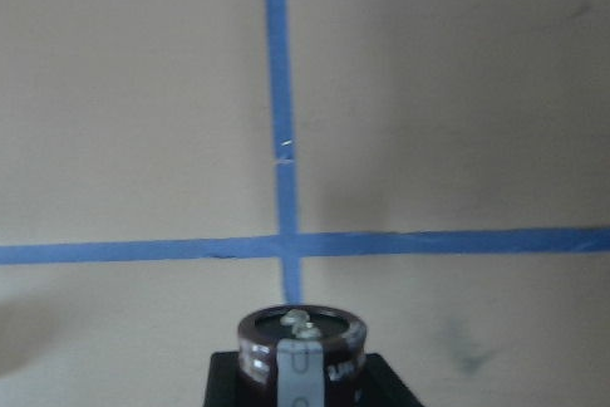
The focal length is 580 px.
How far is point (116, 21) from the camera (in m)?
0.286
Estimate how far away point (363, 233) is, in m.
0.266
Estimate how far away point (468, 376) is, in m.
0.260
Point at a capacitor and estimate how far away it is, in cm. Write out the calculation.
Position in the image: (301, 352)
Opposite edges: (237, 391), (362, 393)
Span in the image = √((362 - 237)² + (393 - 391)²) = 125 px
Real span ≈ 2.8 cm
Distance from the camera = focal length · real span / span in the image = 580 · 2.8 / 125 = 13.0 cm
